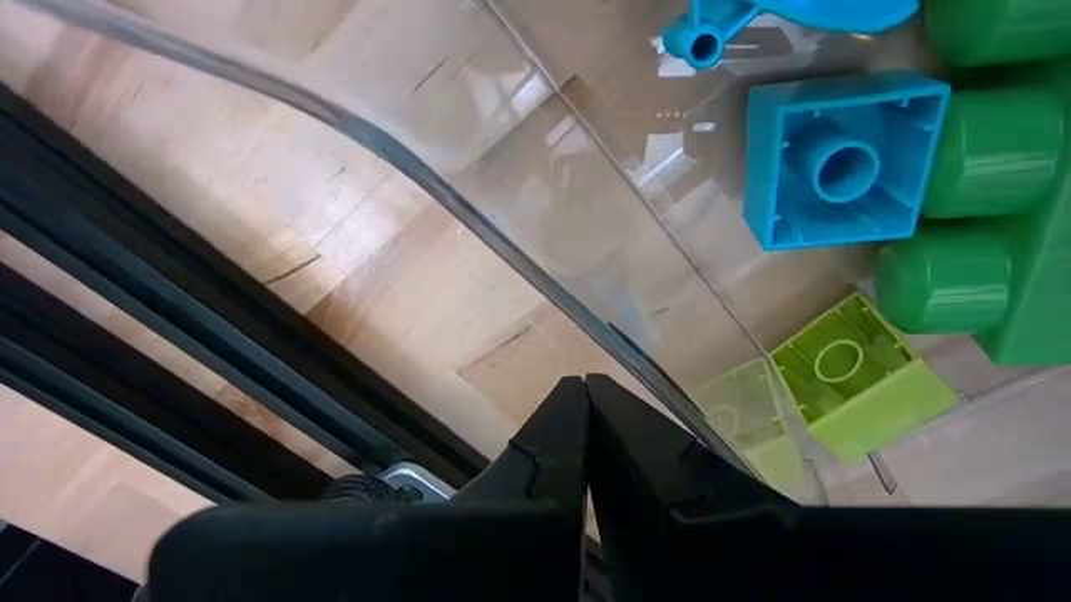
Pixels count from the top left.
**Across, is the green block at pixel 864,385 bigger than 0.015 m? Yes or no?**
yes

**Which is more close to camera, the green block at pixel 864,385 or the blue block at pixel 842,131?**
the blue block

